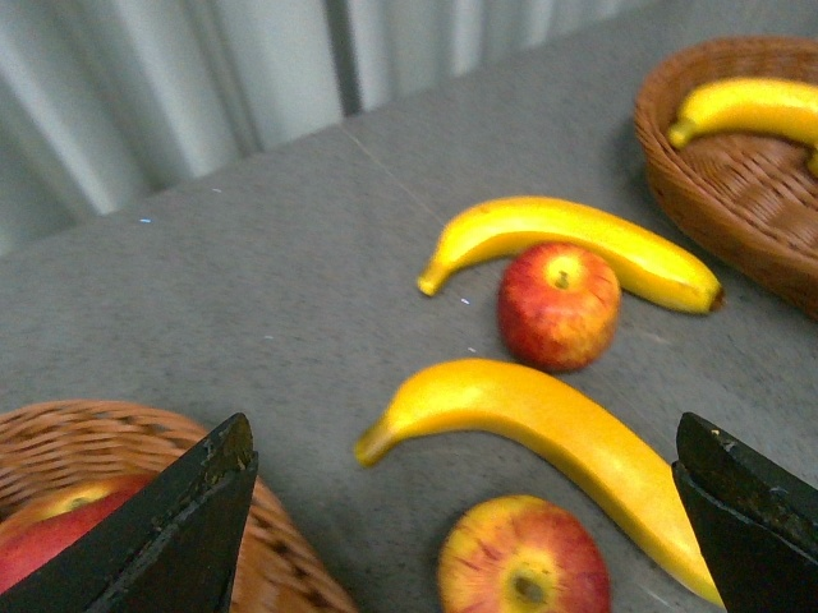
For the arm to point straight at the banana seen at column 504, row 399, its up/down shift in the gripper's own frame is 10.3 cm down.
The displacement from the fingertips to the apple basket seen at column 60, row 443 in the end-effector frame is 17.1 cm to the left, 10.2 cm down and 9.4 cm forward.
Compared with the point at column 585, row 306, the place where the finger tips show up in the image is lower.
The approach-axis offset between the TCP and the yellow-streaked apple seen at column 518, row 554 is 4.4 cm.
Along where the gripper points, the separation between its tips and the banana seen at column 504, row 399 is 12.8 cm.
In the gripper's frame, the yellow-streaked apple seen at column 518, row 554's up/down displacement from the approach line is 11.2 cm down.
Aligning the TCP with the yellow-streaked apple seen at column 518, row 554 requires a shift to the right.
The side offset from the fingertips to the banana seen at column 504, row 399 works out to 3.9 cm to the right.
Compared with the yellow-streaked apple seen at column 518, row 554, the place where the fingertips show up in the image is higher.
